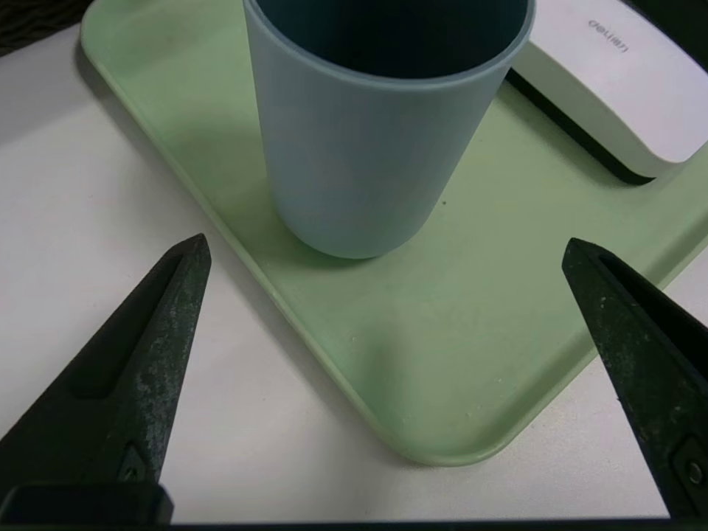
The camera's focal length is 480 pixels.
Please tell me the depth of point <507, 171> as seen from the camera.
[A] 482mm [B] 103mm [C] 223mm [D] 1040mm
[C] 223mm
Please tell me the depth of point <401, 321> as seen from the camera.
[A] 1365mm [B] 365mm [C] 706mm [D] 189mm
[D] 189mm
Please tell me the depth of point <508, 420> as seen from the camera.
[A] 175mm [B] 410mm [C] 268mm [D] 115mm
[A] 175mm
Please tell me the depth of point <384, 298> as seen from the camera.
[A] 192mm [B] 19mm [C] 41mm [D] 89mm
[A] 192mm
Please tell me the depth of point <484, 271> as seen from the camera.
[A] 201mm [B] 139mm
[A] 201mm
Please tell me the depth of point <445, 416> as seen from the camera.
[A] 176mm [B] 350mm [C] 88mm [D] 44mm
[A] 176mm
